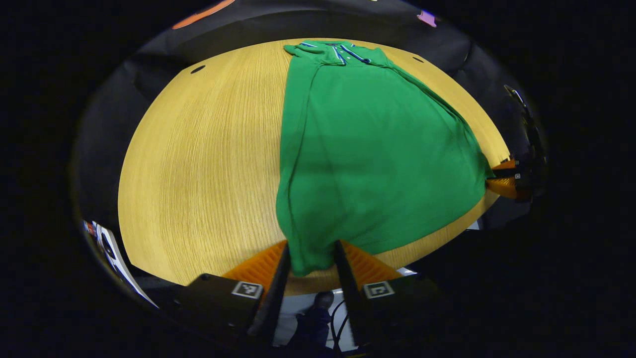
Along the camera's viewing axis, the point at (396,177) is 15 cm out.
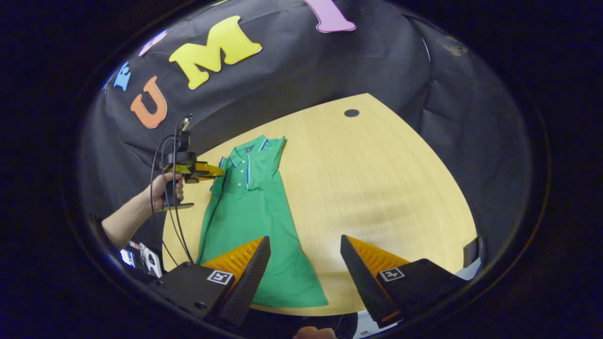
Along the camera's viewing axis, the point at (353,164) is 33 cm out.
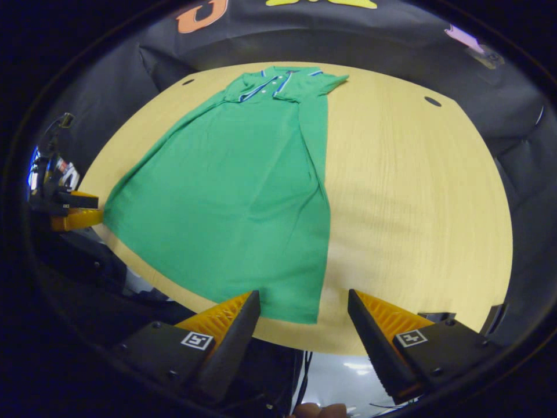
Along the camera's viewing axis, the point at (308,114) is 26 cm out.
